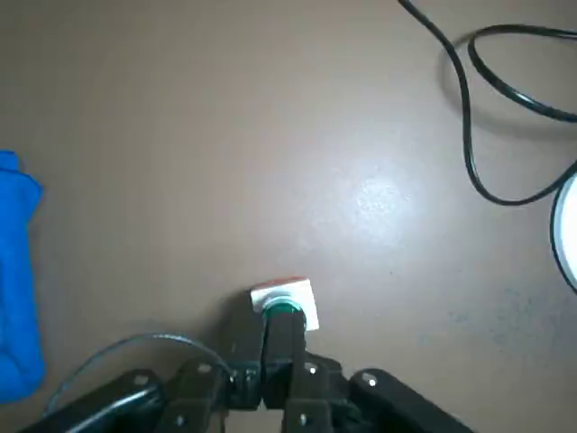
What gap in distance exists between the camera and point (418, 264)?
25.6 cm

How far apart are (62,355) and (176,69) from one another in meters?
0.228

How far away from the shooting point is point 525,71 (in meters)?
0.261

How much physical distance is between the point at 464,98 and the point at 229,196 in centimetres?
19.0

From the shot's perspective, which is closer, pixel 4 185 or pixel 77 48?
pixel 4 185

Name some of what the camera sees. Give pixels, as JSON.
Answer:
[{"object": "green button", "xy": [286, 306]}]

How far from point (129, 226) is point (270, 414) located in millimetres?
172

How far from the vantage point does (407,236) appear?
25.6 centimetres

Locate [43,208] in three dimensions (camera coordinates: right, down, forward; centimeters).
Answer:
(-18.4, -0.8, 25.7)

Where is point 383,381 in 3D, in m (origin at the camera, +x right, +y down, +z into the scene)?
(0.025, 0.044, 0.095)

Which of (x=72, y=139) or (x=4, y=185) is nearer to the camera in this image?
(x=4, y=185)

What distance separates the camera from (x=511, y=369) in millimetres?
254

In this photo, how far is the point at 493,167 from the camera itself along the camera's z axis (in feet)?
0.846

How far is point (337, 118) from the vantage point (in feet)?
0.849

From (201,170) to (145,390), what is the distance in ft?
0.618

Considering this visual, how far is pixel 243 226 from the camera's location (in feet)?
0.841

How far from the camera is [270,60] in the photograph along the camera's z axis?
0.260 metres
